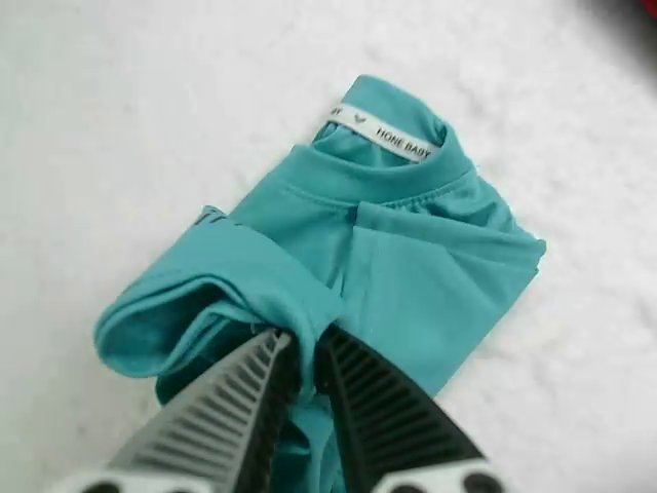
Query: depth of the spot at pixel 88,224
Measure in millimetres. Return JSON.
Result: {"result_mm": 259}
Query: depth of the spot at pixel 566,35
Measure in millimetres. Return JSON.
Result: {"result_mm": 232}
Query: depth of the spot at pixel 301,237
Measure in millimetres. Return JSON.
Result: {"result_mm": 193}
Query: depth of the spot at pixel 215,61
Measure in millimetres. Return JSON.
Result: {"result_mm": 253}
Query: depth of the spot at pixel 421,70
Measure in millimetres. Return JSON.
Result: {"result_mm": 239}
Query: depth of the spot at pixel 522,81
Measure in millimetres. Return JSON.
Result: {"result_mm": 233}
